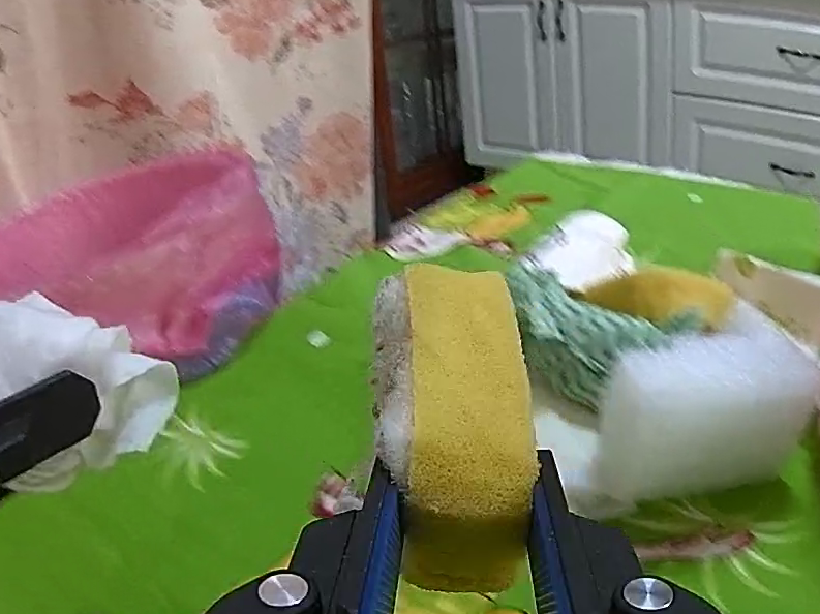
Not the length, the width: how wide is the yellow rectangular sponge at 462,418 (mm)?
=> 29mm
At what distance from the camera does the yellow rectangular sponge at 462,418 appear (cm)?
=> 11.3cm
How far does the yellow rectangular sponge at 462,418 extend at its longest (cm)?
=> 7.0cm
